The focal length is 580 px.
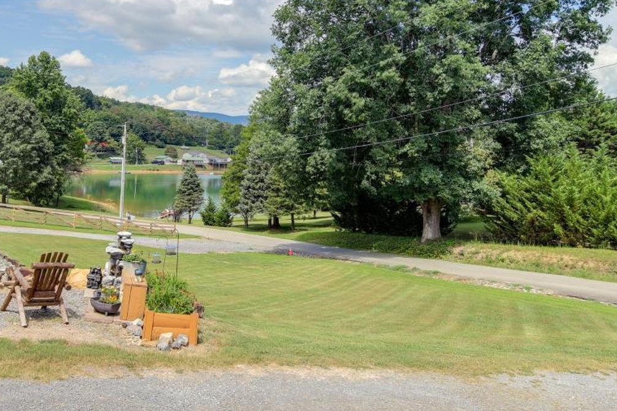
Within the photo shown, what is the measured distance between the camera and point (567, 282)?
20509 mm

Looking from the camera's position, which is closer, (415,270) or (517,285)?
(517,285)

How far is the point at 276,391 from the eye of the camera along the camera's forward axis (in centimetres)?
649

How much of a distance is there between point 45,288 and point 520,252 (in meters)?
20.1

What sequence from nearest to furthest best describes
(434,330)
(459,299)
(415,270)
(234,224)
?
(434,330)
(459,299)
(415,270)
(234,224)

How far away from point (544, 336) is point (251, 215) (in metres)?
38.2

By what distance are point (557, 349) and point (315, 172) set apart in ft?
57.2

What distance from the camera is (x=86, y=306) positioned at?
30.6 feet

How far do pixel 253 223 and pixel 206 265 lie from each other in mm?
33457

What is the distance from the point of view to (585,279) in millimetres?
21295

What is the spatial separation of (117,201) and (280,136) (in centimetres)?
5068

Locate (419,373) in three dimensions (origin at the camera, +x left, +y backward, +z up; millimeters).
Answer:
(-1359, -7857, -2130)

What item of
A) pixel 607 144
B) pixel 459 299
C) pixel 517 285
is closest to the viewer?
pixel 459 299

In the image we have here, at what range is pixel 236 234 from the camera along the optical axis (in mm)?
38732

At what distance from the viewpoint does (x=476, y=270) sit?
2281 centimetres

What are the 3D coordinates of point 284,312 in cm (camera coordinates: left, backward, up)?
(55, -1238, -223)

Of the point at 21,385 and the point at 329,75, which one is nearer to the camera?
the point at 21,385

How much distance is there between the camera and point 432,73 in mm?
23585

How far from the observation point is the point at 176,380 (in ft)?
21.2

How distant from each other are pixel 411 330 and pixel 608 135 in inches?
1499

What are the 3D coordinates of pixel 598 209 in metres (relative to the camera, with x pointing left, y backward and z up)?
(-10.88, -24.26, -0.07)

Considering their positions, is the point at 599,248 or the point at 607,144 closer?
the point at 599,248

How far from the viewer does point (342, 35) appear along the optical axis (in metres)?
25.3
